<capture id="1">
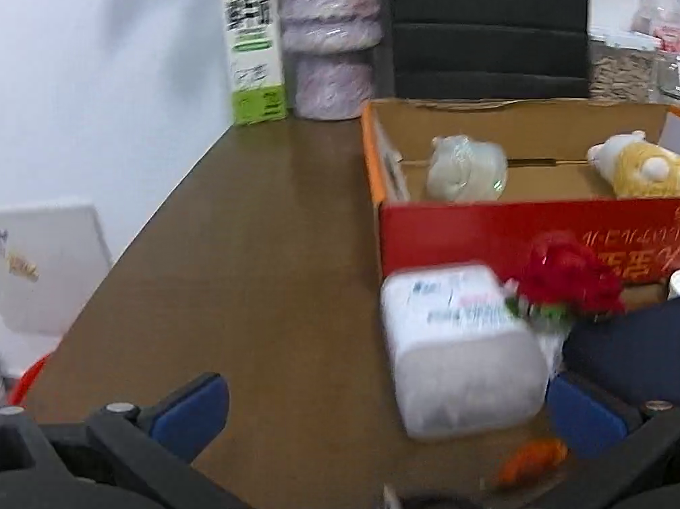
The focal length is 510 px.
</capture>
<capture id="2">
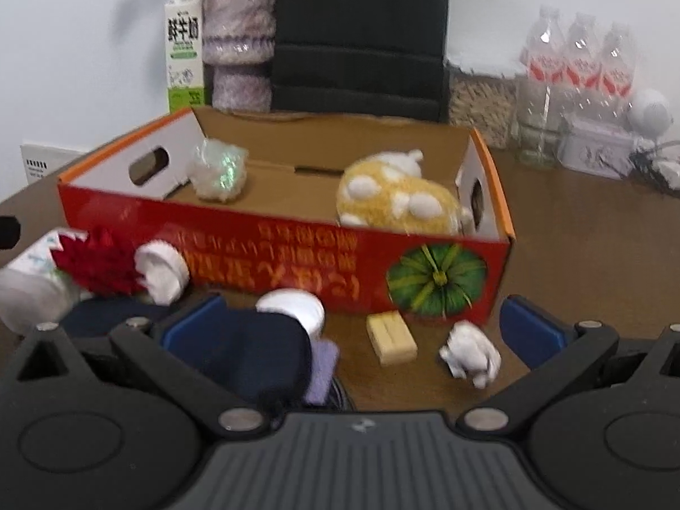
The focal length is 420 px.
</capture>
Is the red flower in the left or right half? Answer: Left
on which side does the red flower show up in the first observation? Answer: Right
